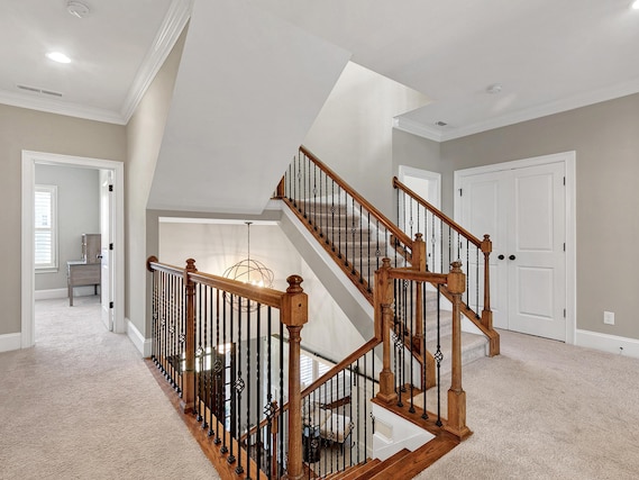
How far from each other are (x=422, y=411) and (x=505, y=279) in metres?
2.66

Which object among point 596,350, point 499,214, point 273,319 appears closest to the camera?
point 596,350

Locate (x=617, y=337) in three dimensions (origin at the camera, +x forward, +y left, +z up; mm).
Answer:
(3472, -2931, -961)

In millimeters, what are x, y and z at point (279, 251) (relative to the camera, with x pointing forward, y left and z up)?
(5771, 653, -181)

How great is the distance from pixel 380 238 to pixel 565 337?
233 centimetres

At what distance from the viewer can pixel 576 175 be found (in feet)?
12.3

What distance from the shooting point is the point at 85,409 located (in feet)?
7.83

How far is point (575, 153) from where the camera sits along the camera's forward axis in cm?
376

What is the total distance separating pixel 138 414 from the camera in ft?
7.68

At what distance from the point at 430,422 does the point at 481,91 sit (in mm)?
3112

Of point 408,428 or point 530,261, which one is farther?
point 530,261

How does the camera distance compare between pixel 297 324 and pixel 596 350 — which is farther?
pixel 596 350

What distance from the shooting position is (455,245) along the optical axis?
475 cm

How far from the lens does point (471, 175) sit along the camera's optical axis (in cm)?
468

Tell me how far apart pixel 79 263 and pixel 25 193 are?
3.21m

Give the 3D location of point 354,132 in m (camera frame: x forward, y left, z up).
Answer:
(5.02, -0.50, 1.53)

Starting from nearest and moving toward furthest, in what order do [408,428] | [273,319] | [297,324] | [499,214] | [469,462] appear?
[297,324], [469,462], [408,428], [499,214], [273,319]

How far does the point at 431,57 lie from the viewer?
114 inches

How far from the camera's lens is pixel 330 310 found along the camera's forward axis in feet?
16.8

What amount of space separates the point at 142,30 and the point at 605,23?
3282 millimetres

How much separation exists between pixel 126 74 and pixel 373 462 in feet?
12.6

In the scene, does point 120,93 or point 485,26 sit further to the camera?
point 120,93

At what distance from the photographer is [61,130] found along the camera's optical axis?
3873 mm
